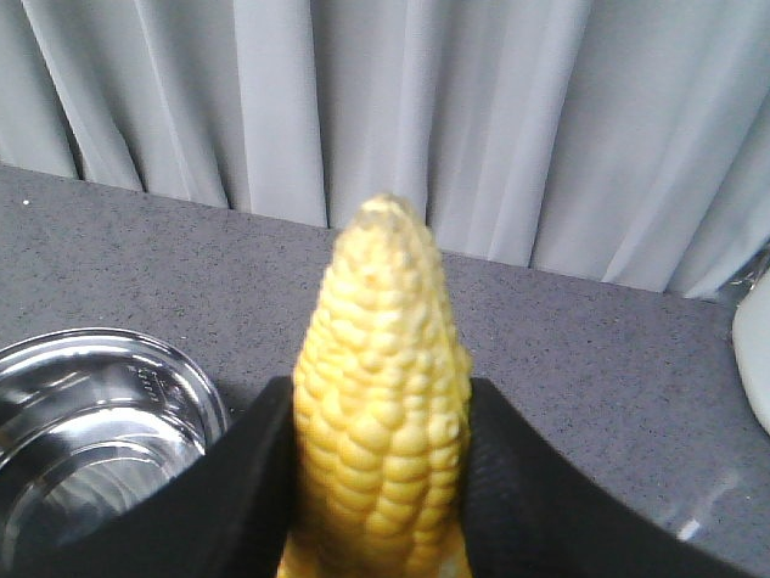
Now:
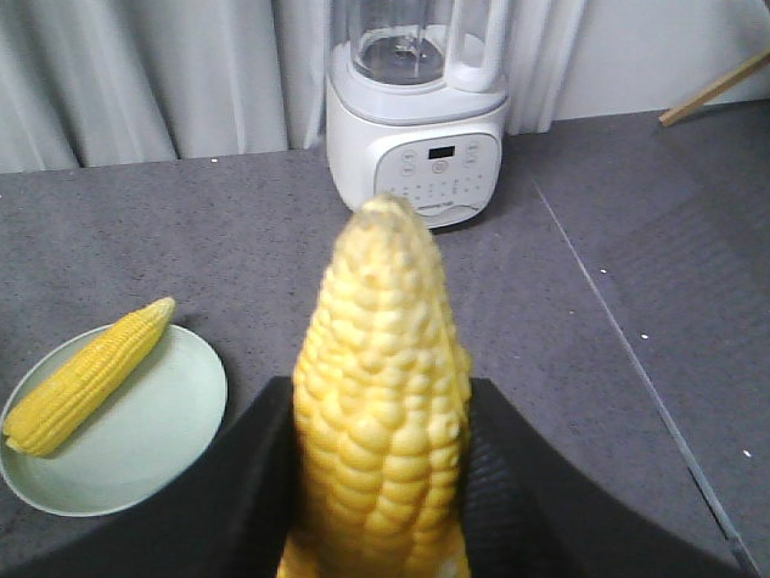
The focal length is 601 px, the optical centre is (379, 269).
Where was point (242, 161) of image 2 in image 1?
[609, 294]
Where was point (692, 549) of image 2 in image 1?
on the gripper
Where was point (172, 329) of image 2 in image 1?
hidden
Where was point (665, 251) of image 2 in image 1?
out of view
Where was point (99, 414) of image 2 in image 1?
out of view
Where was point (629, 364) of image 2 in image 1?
out of view
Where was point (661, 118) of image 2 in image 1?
out of view
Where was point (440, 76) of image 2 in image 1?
out of view
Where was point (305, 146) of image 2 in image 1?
[693, 297]
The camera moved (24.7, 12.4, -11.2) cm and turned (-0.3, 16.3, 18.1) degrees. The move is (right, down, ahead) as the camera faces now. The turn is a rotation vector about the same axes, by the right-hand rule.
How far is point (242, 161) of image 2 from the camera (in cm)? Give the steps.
Match in image 1: (609, 294)
Lens distortion: small
Without the rotation = (609, 294) rotated by (0.3, -16.3, -18.1) degrees = (427, 247)
Disparity in x = 427 − 242 = 185 px
Pixels from centre = 427 − 379 = 48 px
Depth = (focal length × move right − pixels from centre × move ahead) / disparity = (601 × 24.7 − 48 × (-11.2)) / 185 = (14844.7 − (-537.6)) / 185 = 15382.3 / 185 = 83.1 cm
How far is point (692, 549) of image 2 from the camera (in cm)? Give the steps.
Match in image 1: it moves with the camera, so can't triangulate
Depth ≈ 6.8 cm
